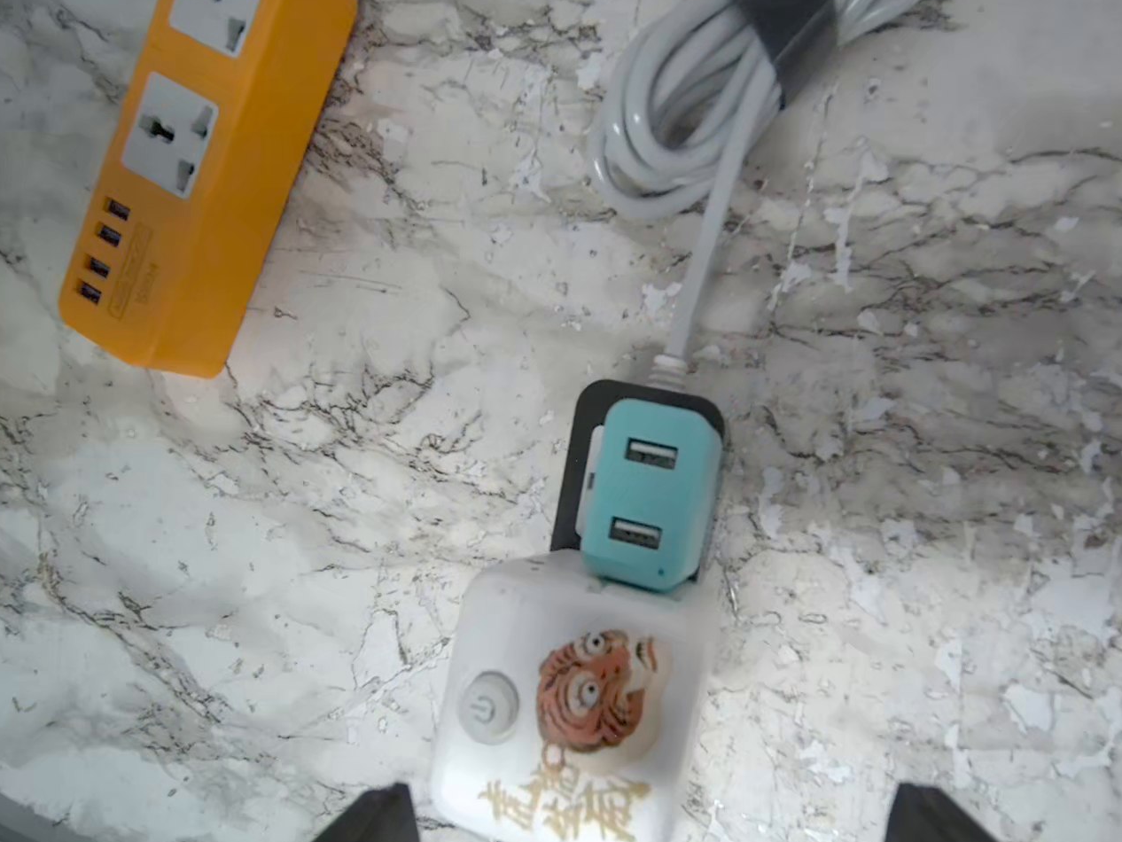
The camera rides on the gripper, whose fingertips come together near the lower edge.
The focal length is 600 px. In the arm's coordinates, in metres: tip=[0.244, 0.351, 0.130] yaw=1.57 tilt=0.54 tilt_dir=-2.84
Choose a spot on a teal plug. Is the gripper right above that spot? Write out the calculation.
Teal plug: at (661, 447)
Going straight down, the gripper lands at: (648, 799)
Error right in the picture ≈ -0.002 m
Error up in the picture ≈ 0.063 m
Picture right, in the arm's axes = (cos(yaw), sin(yaw)) = (cos(1.57), sin(1.57)) = (0.001, 1.000)
Picture up, in the arm's axes = (-sin(yaw), cos(yaw)) = (-1.000, 0.001)
Move = error right × picture right + error up × picture up = -0.002 × (0.001, 1.000) + 0.063 × (-1.000, 0.001) = (-0.063, -0.002) m
Target = tip + move = (0.244, 0.351) + (-0.063, -0.002) = (0.181, 0.349) m
Length of the move = √((-0.063)² + (-0.002)²) = 0.063 m
Lined up (within 0.02 m)? 0.063 ≥ 0.02, so no
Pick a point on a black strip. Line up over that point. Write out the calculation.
Black strip: at (798, 41)
Going straight down, the gripper lands at: (648, 799)
Error right in the picture ≈ 0.033 m
Error up in the picture ≈ 0.178 m
Picture right, in the arm's axes = (cos(yaw), sin(yaw)) = (cos(1.57), sin(1.57)) = (0.001, 1.000)
Picture up, in the arm's axes = (-sin(yaw), cos(yaw)) = (-1.000, 0.001)
Move = error right × picture right + error up × picture up = 0.033 × (0.001, 1.000) + 0.178 × (-1.000, 0.001) = (-0.178, 0.033) m
Target = tip + move = (0.244, 0.351) + (-0.178, 0.033) = (0.066, 0.384) m
Length of the move = √((-0.178)² + 0.033²) = 0.181 m
Lined up already (within 0.02 m)? 0.181 ≥ 0.02, so no
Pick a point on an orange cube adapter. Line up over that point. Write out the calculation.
Orange cube adapter: at (248, 37)
Going straight down, the gripper lands at: (648, 799)
Error right in the picture ≈ -0.155 m
Error up in the picture ≈ 0.205 m
Picture right, in the arm's axes = (cos(yaw), sin(yaw)) = (cos(1.57), sin(1.57)) = (0.001, 1.000)
Picture up, in the arm's axes = (-sin(yaw), cos(yaw)) = (-1.000, 0.001)
Move = error right × picture right + error up × picture up = -0.155 × (0.001, 1.000) + 0.205 × (-1.000, 0.001) = (-0.205, -0.155) m
Target = tip + move = (0.244, 0.351) + (-0.205, -0.155) = (0.039, 0.196) m
Length of the move = √((-0.205)² + (-0.155)²) = 0.257 m
Lined up already (within 0.02 m)? 0.257 ≥ 0.02, so no
